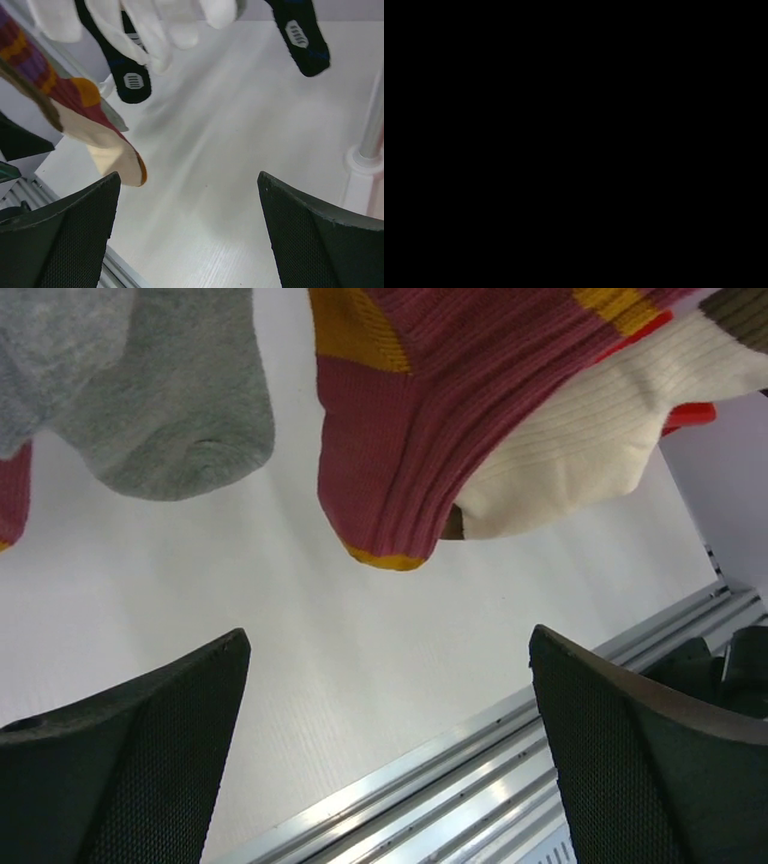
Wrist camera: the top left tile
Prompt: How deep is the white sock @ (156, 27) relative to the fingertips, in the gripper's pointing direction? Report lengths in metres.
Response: 0.105

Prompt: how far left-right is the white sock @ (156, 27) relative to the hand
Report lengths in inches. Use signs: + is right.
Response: -0.9

